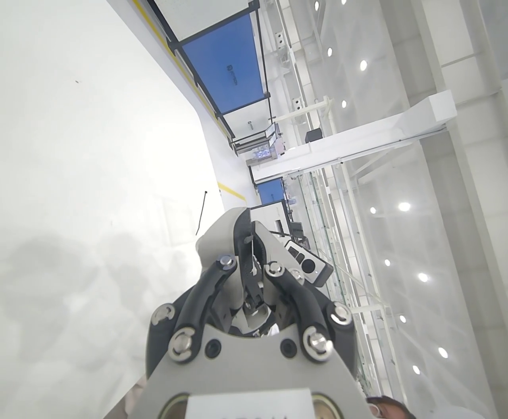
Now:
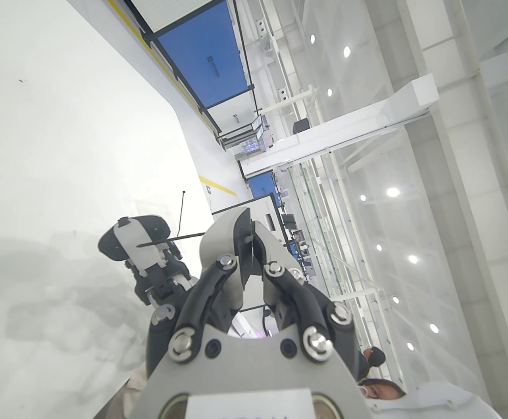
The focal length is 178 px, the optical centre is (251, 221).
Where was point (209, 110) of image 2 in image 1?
[225, 116]
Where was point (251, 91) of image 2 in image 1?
[266, 99]
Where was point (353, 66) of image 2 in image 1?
[369, 79]
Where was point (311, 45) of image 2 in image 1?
[328, 58]
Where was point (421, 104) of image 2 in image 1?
[438, 120]
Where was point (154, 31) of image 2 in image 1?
[179, 39]
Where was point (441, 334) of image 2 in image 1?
[451, 359]
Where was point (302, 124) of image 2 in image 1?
[315, 134]
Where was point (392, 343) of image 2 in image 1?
[397, 364]
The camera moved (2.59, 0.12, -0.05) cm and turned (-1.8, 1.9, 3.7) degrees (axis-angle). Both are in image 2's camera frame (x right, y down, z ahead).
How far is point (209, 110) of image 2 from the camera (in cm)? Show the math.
Same point in image 1: (225, 116)
Lens distortion: small
Corrected for the turn = (225, 116) rotated by (1.8, -1.9, -3.7) degrees = (211, 110)
Parallax in x = 211 - 209 = 2 px, too small to triangulate
Estimated depth: about 292.4 cm
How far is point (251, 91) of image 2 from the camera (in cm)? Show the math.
Same point in image 1: (266, 99)
Lens distortion: small
Corrected for the turn = (266, 99) rotated by (1.8, -1.9, -3.7) degrees = (252, 90)
Parallax in x = 252 - 251 = 1 px, too small to triangulate
Estimated depth: about 283.2 cm
